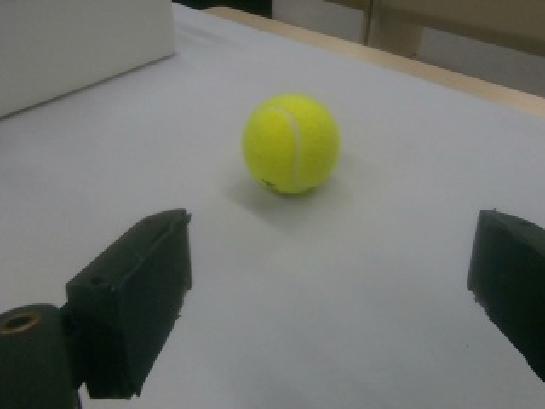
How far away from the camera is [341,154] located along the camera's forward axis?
0.303 metres

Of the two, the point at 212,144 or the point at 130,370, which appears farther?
the point at 212,144

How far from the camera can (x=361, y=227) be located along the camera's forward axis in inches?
9.61

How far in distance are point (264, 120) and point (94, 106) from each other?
219mm

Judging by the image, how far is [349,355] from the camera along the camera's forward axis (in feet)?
0.598

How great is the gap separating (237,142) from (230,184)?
0.182ft

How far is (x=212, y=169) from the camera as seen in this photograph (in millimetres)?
293

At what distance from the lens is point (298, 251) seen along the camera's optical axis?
0.231 meters

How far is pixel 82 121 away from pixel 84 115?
0.014 metres

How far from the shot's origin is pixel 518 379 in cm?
16.9

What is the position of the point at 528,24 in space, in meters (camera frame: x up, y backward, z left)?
(0.648, -1.262, -0.923)

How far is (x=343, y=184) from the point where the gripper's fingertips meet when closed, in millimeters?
169

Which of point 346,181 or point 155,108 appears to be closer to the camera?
point 346,181

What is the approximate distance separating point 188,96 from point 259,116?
0.564ft

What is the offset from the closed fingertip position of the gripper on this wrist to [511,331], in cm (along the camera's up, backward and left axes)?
(-2.2, 3.2, -3.7)

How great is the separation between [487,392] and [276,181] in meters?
0.161

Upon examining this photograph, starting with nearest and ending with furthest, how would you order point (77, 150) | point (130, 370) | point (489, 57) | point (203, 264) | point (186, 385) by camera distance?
1. point (130, 370)
2. point (186, 385)
3. point (203, 264)
4. point (77, 150)
5. point (489, 57)

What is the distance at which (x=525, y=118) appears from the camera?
1.105ft

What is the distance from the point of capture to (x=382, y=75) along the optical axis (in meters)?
0.408

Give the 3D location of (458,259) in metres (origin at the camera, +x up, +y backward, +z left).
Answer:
(-0.034, -0.221, -0.115)

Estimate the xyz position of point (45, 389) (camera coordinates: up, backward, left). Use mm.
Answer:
(-23, -47, 28)

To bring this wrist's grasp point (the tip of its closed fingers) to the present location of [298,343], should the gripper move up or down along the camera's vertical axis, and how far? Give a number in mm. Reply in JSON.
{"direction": "down", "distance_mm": 64}

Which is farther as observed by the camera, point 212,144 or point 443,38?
point 443,38

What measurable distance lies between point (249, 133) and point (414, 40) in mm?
2191

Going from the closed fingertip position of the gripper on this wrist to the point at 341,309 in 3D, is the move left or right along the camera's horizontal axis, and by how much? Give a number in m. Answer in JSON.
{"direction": "right", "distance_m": 0.021}

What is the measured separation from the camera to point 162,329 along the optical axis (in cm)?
7.7

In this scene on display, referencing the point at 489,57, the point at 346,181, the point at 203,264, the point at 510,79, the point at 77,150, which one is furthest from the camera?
the point at 489,57
